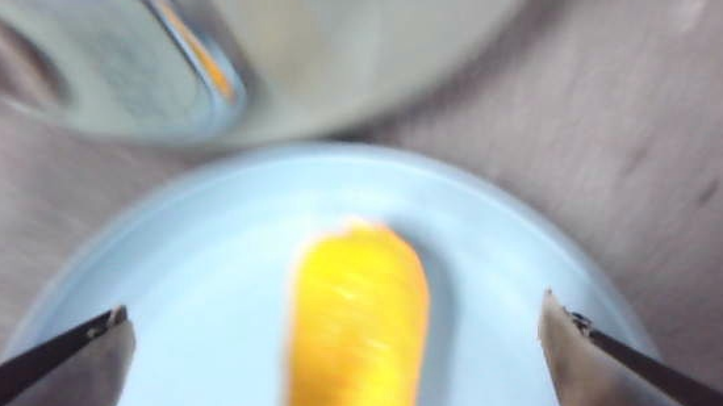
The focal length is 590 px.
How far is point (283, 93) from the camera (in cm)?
17.4
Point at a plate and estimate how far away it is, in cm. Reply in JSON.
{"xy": [188, 291], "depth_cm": 21.1}
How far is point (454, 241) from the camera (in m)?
0.196
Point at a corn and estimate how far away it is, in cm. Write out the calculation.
Pixel: (356, 355)
Endpoints: (289, 372), (418, 383)
Apparent size = sqrt((418 - 289)^2 + (383 - 372)^2) = 129 px
Real size ≈ 3.8 cm
Distance = focal length * real size / apparent size = 590 * 3.8 / 129 = 17.4 cm
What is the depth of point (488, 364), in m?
0.187
